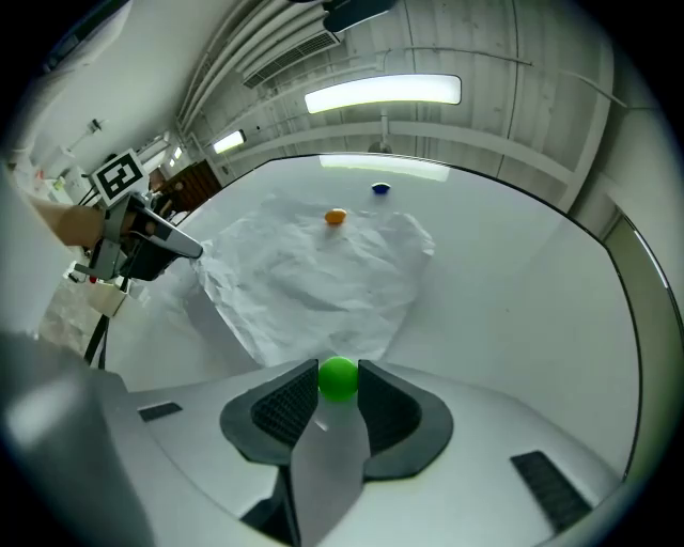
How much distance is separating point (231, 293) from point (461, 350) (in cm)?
22.6

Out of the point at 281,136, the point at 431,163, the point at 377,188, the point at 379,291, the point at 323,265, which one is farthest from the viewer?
the point at 281,136

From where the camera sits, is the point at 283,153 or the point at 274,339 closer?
the point at 274,339

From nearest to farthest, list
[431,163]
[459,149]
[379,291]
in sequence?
[379,291]
[431,163]
[459,149]

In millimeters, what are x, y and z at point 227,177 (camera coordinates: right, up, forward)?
(-2433, 2074, 2720)

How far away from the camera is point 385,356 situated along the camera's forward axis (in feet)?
0.35

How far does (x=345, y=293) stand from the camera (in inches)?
5.54

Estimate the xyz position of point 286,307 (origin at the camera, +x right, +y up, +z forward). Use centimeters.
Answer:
(-4.9, -3.0, 14.2)

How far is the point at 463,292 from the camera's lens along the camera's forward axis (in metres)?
0.12

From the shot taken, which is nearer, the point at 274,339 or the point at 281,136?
the point at 274,339

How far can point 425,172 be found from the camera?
0.28 meters

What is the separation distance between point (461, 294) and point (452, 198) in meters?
0.18

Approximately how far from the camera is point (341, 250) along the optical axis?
0.568 feet

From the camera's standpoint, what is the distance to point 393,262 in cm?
15.3

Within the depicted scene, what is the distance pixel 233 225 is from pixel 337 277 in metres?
0.24

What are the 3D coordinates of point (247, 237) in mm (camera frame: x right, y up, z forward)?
(-145, 57, 226)

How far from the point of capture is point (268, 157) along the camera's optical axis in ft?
6.33

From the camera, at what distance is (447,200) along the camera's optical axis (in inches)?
8.23

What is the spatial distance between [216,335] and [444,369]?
20.2 cm

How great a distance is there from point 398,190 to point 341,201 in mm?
96

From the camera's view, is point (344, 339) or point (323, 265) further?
point (323, 265)

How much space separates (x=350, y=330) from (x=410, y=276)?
73 millimetres

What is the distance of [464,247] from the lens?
151 mm
